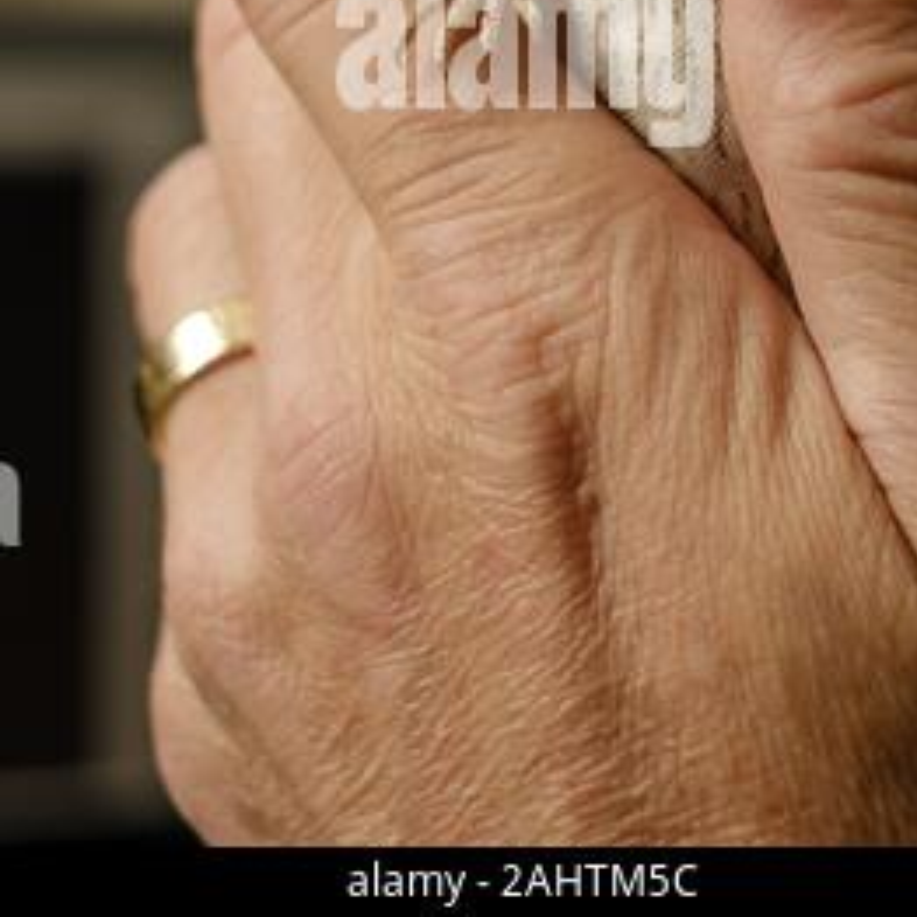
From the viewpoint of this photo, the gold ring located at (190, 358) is 14.4in away.
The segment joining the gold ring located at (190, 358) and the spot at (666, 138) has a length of 2.4in.
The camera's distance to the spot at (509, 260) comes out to 12.6in.
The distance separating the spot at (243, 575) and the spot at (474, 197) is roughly 1.8in.
